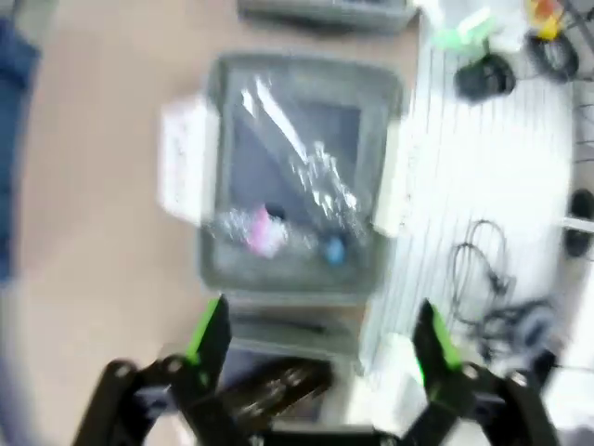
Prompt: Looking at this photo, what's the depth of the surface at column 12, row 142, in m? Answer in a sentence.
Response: The surface at column 12, row 142 appears at a camera distance of 0.404m.

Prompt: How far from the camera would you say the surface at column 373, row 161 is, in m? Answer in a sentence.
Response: From the viewpoint of this photo, the surface at column 373, row 161 is 0.425m away.

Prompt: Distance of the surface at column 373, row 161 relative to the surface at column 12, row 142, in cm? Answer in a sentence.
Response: The distance of the surface at column 12, row 142 from the surface at column 373, row 161 is about 57.8cm.

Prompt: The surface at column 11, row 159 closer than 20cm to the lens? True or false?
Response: false

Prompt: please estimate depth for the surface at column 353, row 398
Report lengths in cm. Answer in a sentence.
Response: The distance between the lens and the surface at column 353, row 398 is 38.9cm.

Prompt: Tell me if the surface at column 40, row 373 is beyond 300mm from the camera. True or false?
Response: true

